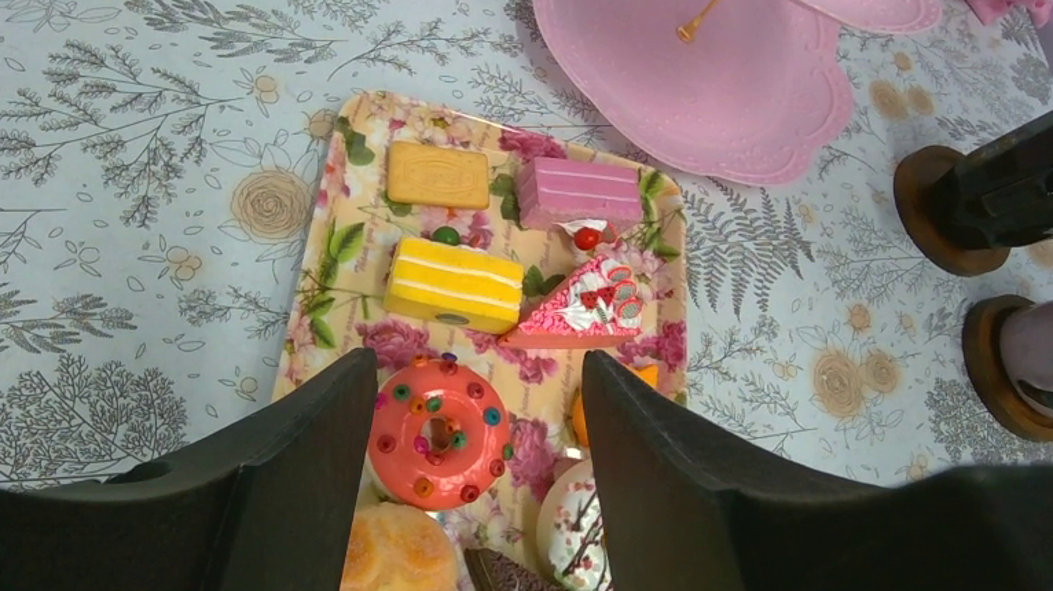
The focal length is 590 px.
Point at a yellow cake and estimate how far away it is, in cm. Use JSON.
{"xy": [455, 285], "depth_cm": 28.5}
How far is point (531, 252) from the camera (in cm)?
33.6
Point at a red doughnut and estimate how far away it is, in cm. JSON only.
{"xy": [440, 447], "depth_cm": 26.0}
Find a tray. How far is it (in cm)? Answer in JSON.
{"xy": [338, 322], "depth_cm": 29.2}
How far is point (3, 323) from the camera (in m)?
0.25
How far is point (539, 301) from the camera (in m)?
0.31
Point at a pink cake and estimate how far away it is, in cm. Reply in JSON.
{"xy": [569, 188], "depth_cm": 32.4}
